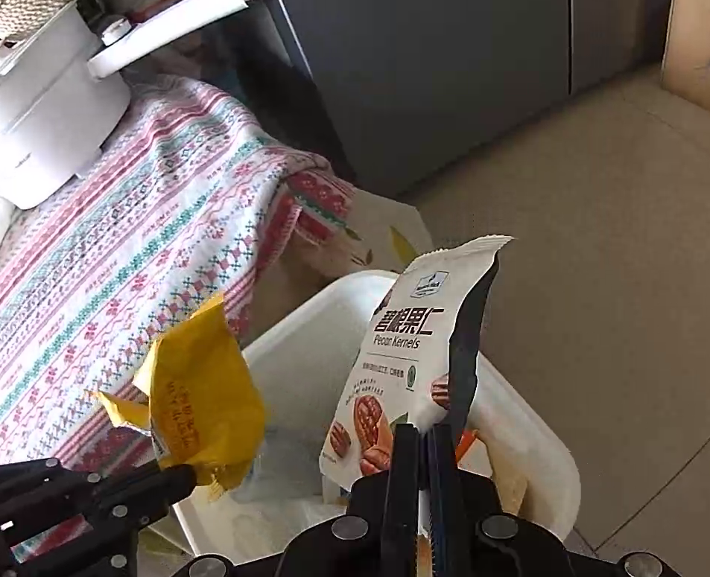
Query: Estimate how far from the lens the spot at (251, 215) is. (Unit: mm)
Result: Depth: 290mm.
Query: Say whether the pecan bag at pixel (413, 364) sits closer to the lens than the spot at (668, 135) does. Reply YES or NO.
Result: YES
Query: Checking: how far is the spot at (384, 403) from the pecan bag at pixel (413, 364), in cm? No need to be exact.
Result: Around 2cm.
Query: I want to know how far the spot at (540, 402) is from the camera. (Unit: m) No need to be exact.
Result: The depth is 0.48m.
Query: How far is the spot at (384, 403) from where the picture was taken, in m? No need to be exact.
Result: The depth is 0.14m.
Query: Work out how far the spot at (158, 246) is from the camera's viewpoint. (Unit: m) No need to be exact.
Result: Close to 0.33m.
